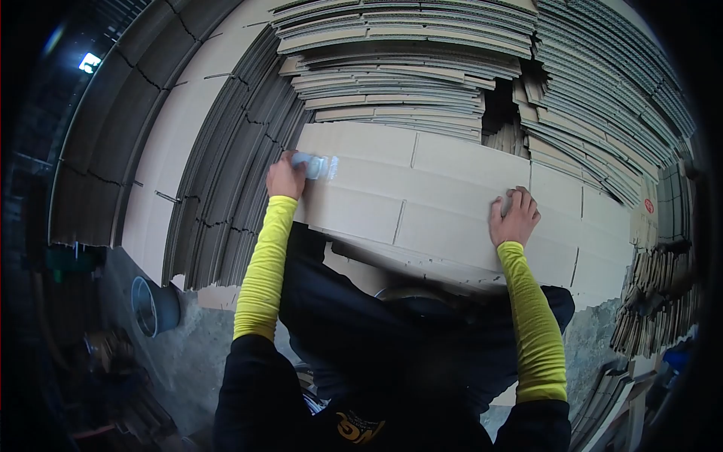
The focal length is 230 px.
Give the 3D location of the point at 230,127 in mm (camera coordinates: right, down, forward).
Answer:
(-300, -244, 451)

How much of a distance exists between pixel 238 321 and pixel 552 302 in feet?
2.287

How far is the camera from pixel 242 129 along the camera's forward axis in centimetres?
50.2

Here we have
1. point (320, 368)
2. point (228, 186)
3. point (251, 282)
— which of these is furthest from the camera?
point (228, 186)

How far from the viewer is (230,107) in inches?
16.52

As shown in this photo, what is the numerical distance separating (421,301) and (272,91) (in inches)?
27.66

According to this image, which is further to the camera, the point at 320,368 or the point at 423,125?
the point at 423,125

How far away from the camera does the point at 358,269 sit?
93.0 cm

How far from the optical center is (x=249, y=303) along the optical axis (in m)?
0.356

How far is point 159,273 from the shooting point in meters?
0.338

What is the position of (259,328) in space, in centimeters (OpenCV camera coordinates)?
(-16.5, 16.6, 34.4)

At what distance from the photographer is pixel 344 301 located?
45.4 centimetres

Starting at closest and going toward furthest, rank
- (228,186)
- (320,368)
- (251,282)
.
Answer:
(251,282) → (320,368) → (228,186)

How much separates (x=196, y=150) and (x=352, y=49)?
37.7cm

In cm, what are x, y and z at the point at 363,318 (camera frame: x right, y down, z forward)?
(1.3, 18.1, 45.0)

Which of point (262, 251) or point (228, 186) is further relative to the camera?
point (228, 186)

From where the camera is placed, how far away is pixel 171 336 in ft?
4.144

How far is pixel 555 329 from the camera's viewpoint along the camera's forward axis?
0.216 metres

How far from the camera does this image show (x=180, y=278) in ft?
1.441

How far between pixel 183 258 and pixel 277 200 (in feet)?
0.892

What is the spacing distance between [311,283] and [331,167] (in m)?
0.271

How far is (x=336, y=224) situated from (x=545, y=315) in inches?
18.09
